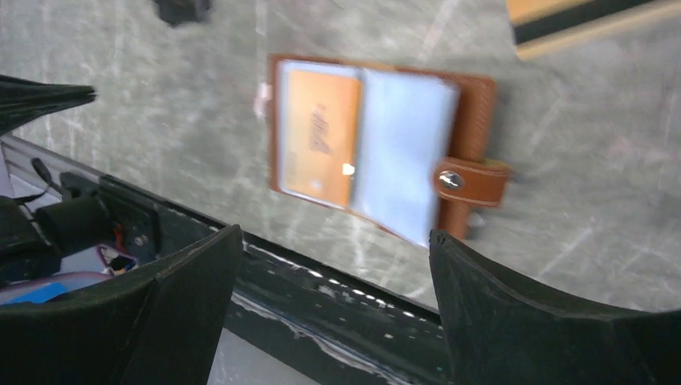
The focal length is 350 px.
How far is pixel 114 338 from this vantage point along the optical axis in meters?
0.069

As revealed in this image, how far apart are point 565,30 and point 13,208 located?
1.589 ft

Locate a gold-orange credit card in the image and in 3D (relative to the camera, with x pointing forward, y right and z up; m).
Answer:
(320, 136), at (0.237, -0.018, 0.037)

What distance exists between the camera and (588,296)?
0.192 meters

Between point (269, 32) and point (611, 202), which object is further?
point (269, 32)

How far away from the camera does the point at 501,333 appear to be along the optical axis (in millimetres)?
78

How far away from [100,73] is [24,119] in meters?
0.181

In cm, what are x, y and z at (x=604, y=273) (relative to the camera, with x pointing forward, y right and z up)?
(18.5, 13.8, -4.4)

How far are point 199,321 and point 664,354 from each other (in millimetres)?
109

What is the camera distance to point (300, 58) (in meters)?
0.237

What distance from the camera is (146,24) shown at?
310 millimetres

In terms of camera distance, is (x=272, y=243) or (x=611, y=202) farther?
(x=272, y=243)

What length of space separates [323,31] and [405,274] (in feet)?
0.573

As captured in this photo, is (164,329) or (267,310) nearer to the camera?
(164,329)

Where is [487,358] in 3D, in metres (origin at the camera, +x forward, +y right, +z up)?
(0.086, 0.035, -0.042)

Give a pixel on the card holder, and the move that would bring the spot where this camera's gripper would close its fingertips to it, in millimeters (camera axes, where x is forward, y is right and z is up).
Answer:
(377, 153), offset (64, 25, 41)

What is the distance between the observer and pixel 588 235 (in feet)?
0.603

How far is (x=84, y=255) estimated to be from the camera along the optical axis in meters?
0.500

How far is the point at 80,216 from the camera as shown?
0.389 metres
